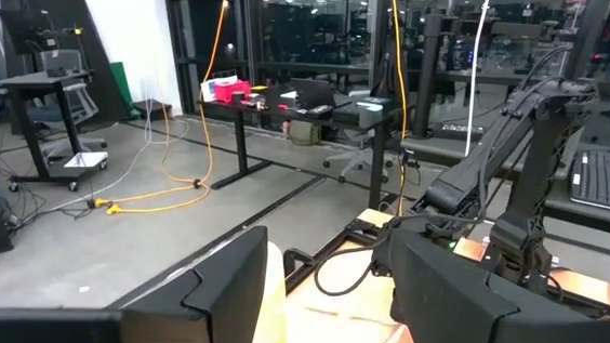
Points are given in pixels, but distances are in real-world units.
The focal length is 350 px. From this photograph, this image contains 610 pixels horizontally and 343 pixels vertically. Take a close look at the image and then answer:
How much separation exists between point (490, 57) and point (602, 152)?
7.357 feet

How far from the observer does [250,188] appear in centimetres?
315.9

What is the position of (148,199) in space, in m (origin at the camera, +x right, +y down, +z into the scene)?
(-1.364, 0.246, 2.999)

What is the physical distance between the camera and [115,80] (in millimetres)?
5138

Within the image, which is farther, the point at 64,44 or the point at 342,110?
the point at 64,44

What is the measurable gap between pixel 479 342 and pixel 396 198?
286.6 cm

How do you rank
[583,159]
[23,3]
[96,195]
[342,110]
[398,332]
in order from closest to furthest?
[398,332]
[583,159]
[342,110]
[96,195]
[23,3]

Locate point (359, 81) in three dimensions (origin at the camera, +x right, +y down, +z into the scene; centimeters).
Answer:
(57.5, -94.9, 375.5)

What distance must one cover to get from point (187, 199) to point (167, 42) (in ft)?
11.048

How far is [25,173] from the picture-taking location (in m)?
3.248

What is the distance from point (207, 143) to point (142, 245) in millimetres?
2147

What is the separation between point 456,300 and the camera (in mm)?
69

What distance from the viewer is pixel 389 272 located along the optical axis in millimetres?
588

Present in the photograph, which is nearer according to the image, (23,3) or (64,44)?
(64,44)

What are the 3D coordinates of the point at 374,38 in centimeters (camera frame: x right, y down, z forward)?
(65.7, -125.8, 336.0)

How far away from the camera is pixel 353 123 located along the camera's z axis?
2.181 m

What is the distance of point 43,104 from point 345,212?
3.273 metres

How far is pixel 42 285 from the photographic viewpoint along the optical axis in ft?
6.589

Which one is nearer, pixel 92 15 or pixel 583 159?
pixel 583 159

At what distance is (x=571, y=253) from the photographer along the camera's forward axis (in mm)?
2195

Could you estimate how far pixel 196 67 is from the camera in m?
5.312

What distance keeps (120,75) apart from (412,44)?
14.189 ft

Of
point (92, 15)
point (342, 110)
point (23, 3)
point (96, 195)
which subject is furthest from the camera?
point (92, 15)
